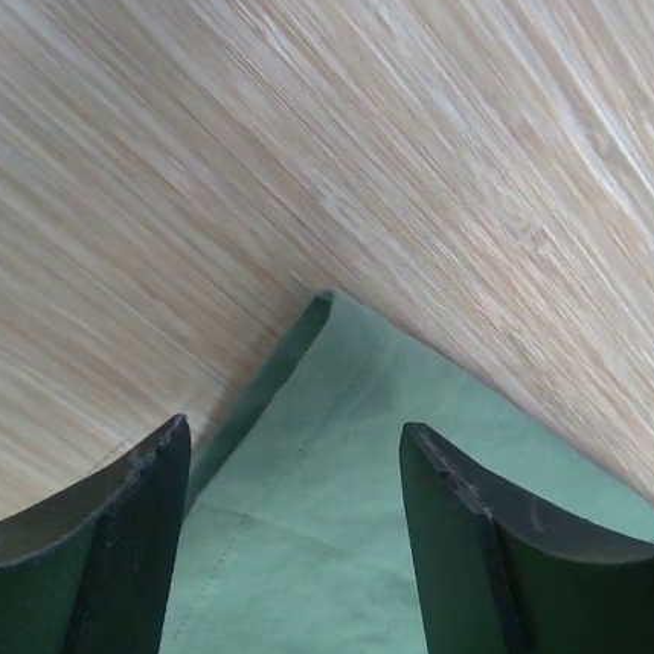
<question>how far the green cloth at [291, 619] from gripper fingers
No need to be exact.</question>
<answer>around 8 centimetres</answer>
